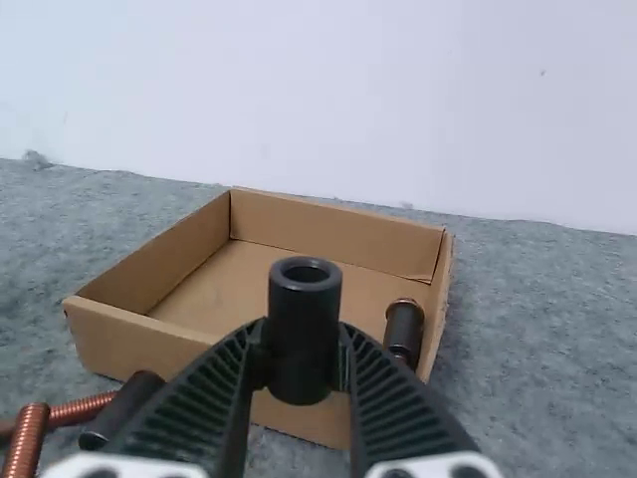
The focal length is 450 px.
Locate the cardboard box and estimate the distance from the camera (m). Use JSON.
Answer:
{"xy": [150, 263], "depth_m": 0.242}

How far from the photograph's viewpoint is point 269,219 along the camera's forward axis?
0.311 metres

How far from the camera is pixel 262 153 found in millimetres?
432

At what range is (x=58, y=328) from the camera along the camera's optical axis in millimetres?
237

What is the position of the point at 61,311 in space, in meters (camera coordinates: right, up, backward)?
(-0.149, -0.040, -0.251)

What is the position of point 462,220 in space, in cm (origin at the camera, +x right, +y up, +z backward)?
(12.0, 1.7, -40.3)

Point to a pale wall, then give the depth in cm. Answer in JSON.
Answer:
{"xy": [318, 81], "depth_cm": 39.4}

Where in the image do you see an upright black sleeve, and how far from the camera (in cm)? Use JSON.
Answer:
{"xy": [304, 300], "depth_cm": 10.3}

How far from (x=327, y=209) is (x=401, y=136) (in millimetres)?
141

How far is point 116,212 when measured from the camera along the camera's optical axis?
378mm

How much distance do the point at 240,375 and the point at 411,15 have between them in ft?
1.132

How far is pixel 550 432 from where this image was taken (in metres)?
0.192

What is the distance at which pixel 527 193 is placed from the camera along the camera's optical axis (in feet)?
1.304

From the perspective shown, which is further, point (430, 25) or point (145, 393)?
point (430, 25)

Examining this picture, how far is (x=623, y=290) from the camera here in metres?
0.304

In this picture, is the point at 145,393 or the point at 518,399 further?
the point at 518,399

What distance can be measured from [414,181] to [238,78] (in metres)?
0.186

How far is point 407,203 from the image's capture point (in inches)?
16.64

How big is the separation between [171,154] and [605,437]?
41.5 cm

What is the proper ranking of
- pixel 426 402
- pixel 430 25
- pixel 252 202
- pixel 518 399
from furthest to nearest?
pixel 430 25, pixel 252 202, pixel 518 399, pixel 426 402
